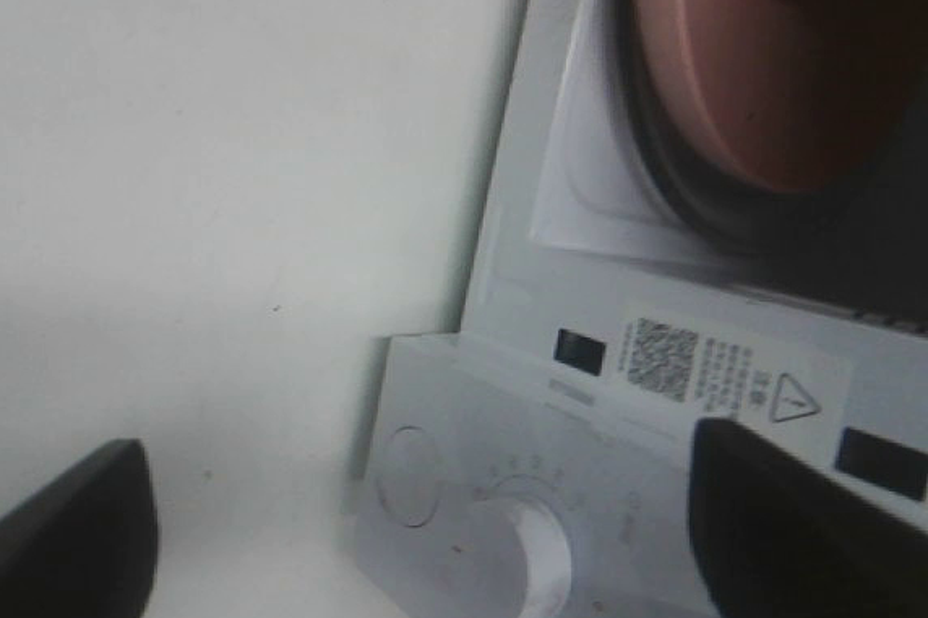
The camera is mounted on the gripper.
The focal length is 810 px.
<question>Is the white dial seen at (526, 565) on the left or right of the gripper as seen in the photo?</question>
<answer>right</answer>
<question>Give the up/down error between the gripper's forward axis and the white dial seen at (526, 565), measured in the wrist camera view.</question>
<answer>3.4 inches down</answer>
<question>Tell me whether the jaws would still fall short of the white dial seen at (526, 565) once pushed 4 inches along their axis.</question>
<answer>no</answer>
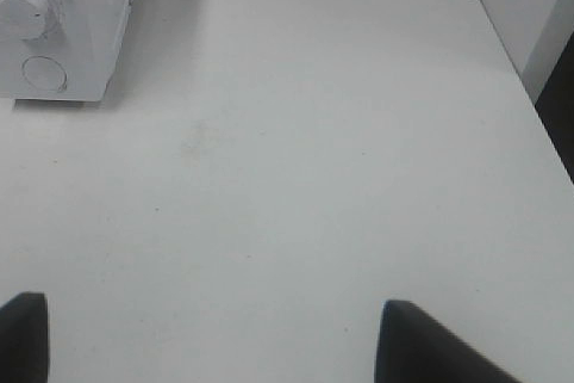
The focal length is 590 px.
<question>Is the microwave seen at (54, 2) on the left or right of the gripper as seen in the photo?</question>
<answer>left</answer>
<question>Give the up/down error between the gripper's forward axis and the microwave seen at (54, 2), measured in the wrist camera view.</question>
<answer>1.5 inches up</answer>
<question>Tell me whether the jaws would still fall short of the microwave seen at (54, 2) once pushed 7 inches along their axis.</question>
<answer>yes</answer>
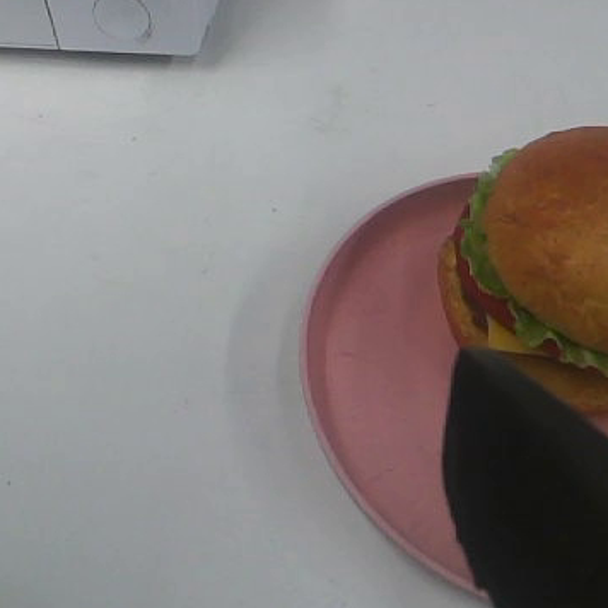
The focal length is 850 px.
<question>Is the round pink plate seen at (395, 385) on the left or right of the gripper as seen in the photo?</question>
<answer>right</answer>
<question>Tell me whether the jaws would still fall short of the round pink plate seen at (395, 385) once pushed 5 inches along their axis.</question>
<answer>yes</answer>
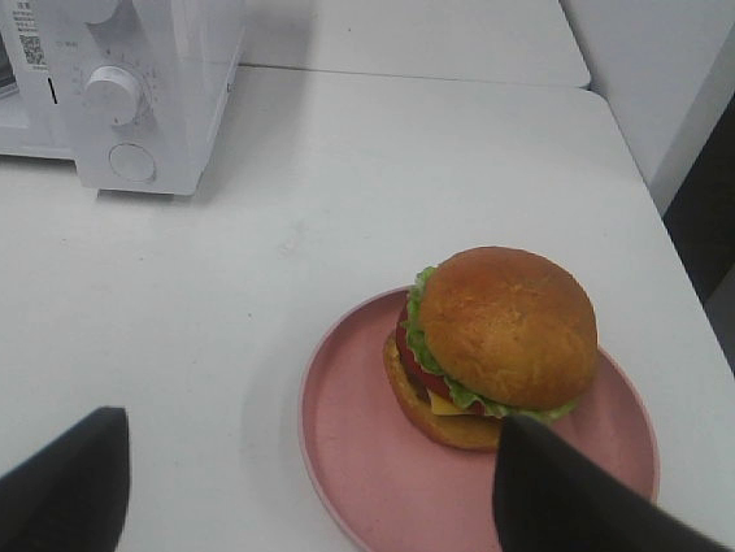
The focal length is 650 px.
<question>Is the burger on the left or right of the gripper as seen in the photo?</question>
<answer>right</answer>
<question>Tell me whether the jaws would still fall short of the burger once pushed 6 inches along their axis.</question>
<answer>yes</answer>
